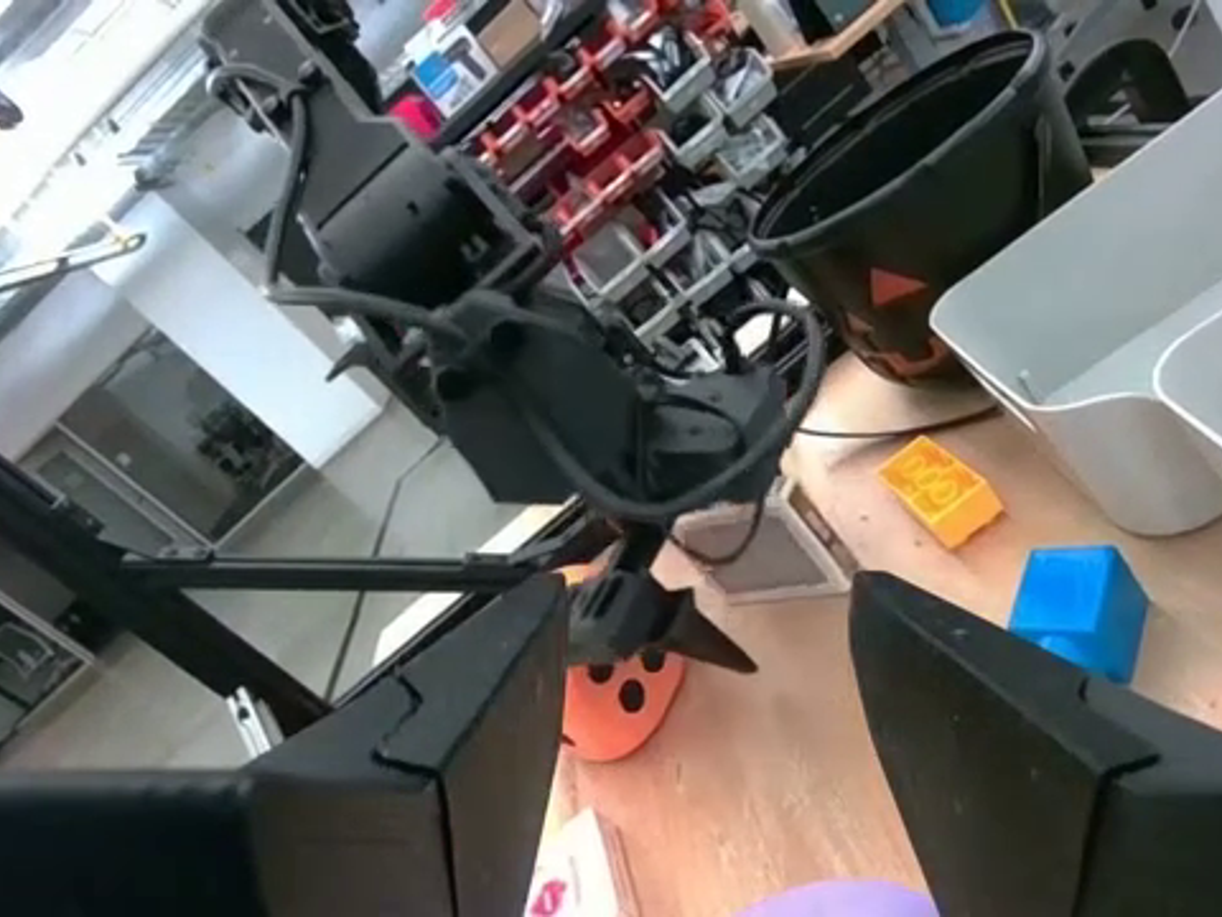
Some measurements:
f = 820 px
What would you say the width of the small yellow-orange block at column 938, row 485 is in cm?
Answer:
3.4 cm
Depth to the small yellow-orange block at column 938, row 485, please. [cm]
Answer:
39.7 cm
